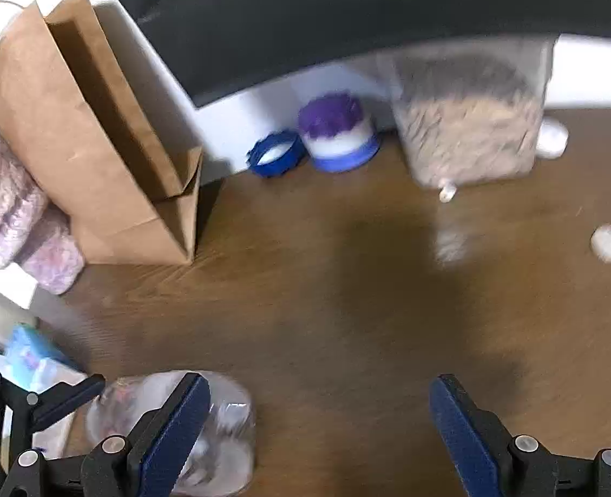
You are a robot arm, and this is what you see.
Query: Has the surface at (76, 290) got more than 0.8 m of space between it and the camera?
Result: No
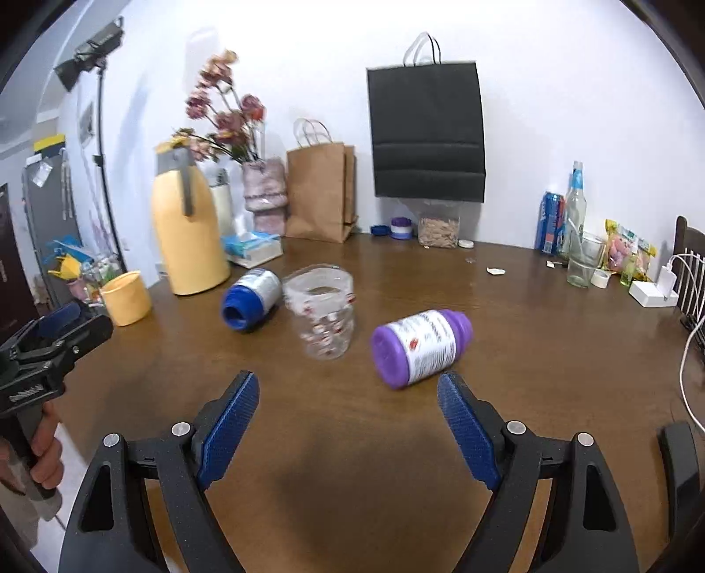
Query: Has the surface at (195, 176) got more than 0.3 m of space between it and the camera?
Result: Yes
